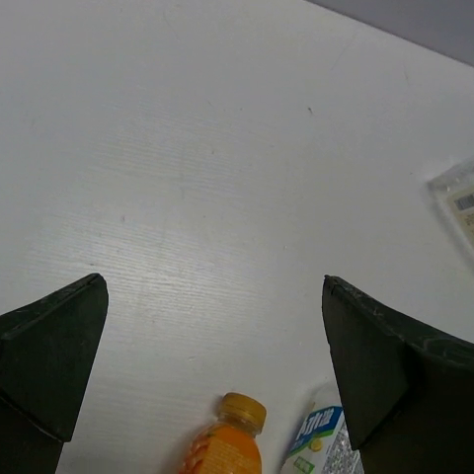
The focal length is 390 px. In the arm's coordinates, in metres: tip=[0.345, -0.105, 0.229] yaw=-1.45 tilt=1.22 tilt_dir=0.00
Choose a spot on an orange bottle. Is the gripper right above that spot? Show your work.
Orange bottle: pixel (224, 448)
Where the gripper would land: (145, 331)
Offset right in the picture ≈ 0.059 m
Offset up in the picture ≈ -0.090 m
Picture right, in the arm's axes = (cos(yaw), sin(yaw)) = (cos(-1.45), sin(-1.45)) = (0.121, -0.993)
Picture up, in the arm's axes = (-sin(yaw), cos(yaw)) = (0.993, 0.121)
Move = offset right × picture right + offset up × picture up = 0.059 × (0.121, -0.993) + (-0.090) × (0.993, 0.121) = (-0.082, -0.069) m
New position = tip + move = (0.345, -0.105) + (-0.082, -0.069) = (0.263, -0.174) m
Length of the move = √((-0.082)² + (-0.069)²) = 0.107 m
Lined up (within 0.02 m)? 0.107 ≥ 0.02, so no
